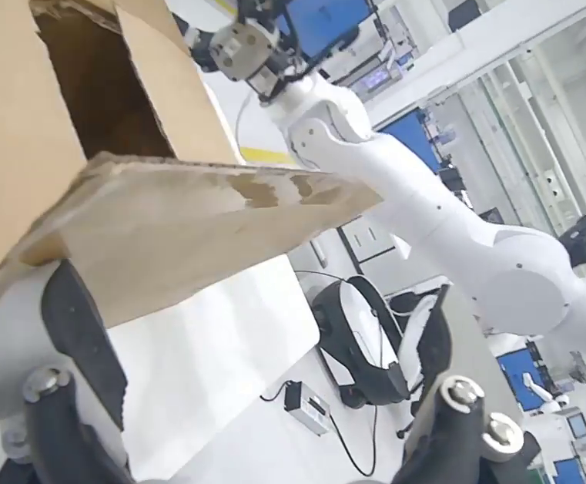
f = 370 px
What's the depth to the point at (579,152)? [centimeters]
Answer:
Roughly 738.0 cm.
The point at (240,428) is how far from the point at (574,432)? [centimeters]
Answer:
Roughly 543.1 cm.
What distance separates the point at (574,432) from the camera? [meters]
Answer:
Roughly 4.673 m.
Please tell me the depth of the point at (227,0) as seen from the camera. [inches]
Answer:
Roughly 126.9 in.
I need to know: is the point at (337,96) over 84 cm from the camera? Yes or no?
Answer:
No.
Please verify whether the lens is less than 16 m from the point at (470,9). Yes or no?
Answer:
Yes.
